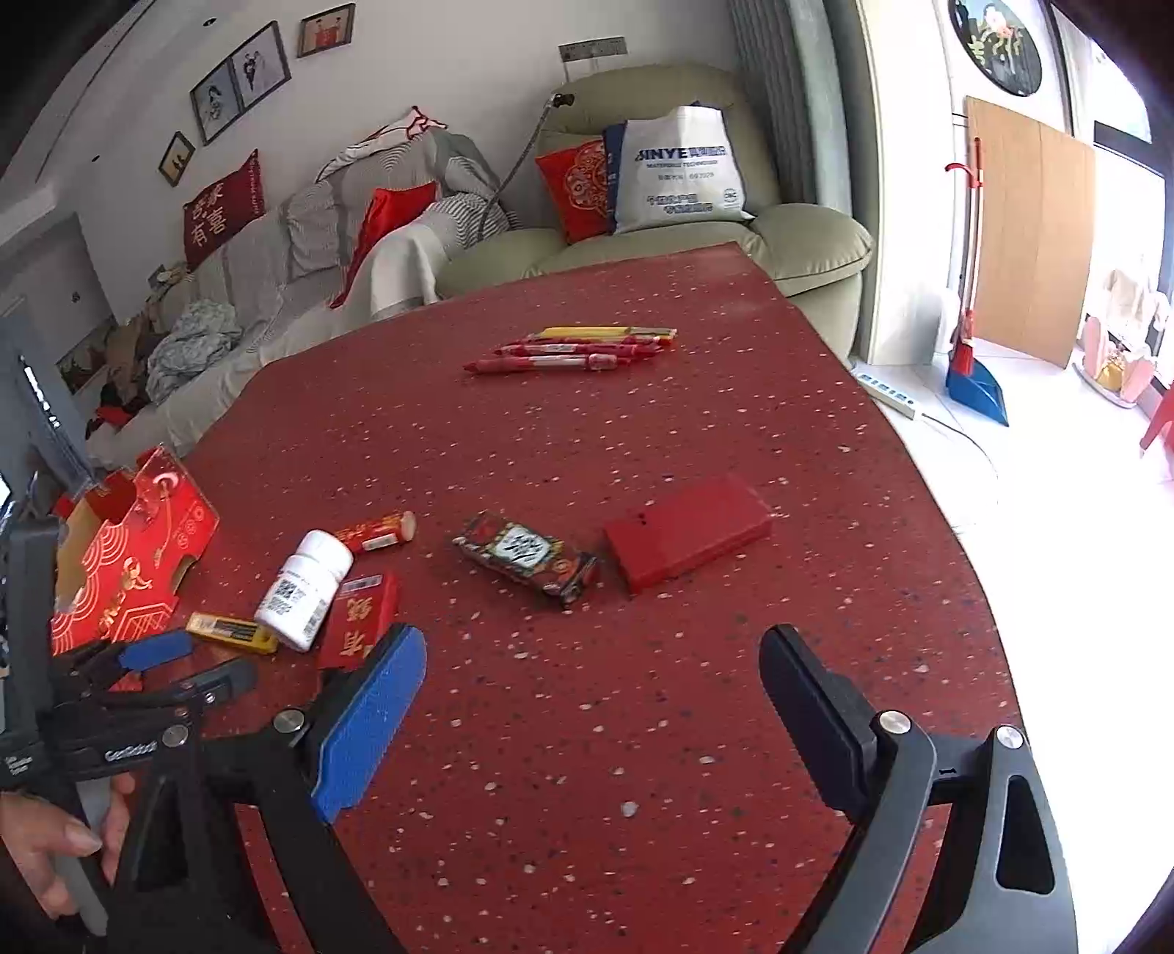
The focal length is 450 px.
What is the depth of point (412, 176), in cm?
124.5
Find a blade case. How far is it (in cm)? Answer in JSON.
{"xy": [232, 633], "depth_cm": 19.3}
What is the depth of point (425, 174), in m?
1.246
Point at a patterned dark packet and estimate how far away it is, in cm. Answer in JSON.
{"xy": [525, 558], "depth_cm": 19.1}
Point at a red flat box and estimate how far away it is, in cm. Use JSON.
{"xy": [690, 533], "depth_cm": 18.3}
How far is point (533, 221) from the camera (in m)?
1.384
